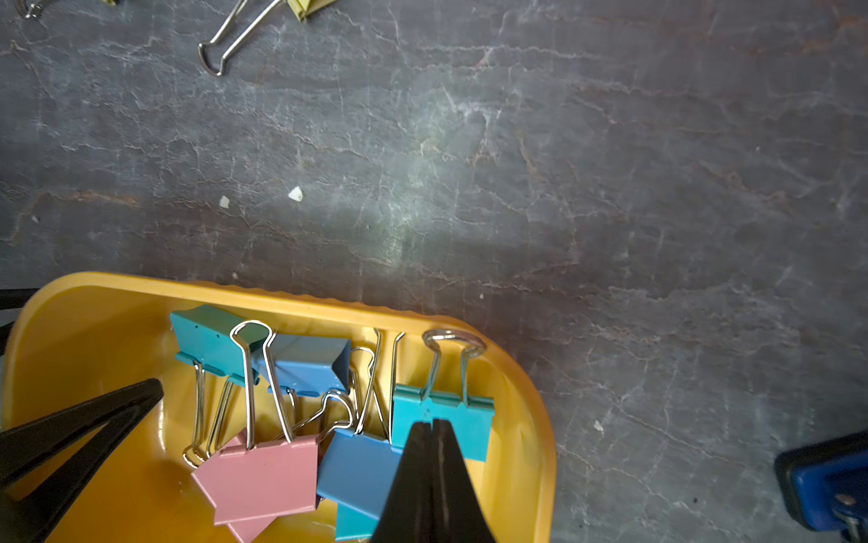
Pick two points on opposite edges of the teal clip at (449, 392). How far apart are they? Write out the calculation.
Actual size: about 5.2 cm
Edges: (396, 385), (492, 399)
Size in pixels = sqrt((492 - 396)^2 + (399 - 385)^2) = 97 px
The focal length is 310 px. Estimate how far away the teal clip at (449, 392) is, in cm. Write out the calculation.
Depth = focal length * actual size / size in pixels = 310 * 5.2 / 97 = 16.6 cm
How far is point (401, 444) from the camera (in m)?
0.164
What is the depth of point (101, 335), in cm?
16.7
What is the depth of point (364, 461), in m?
0.169
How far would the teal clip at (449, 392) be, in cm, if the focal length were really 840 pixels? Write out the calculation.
Depth = focal length * actual size / size in pixels = 840 * 5.2 / 97 = 45.0 cm
